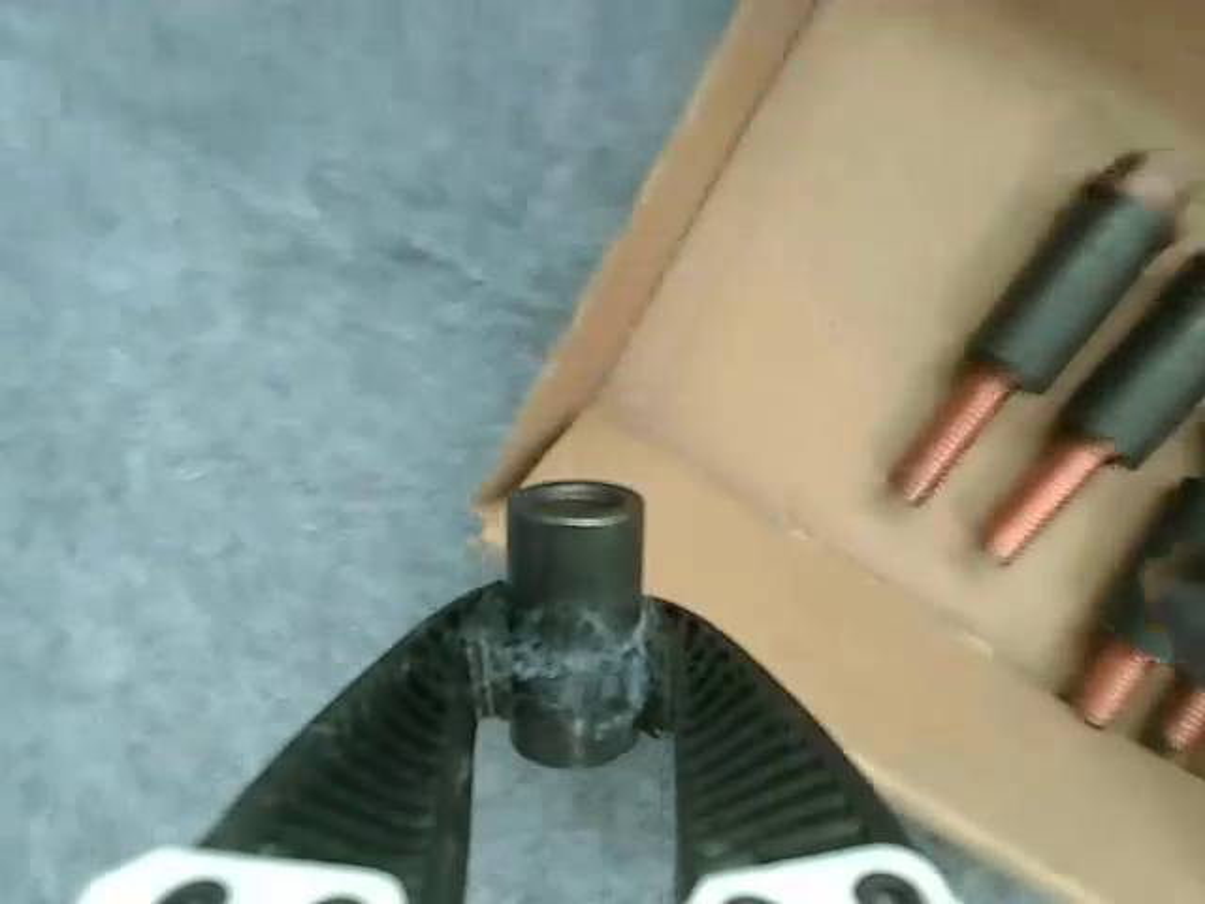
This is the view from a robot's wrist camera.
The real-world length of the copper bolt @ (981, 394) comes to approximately 29 mm.
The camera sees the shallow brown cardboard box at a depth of 169 mm.
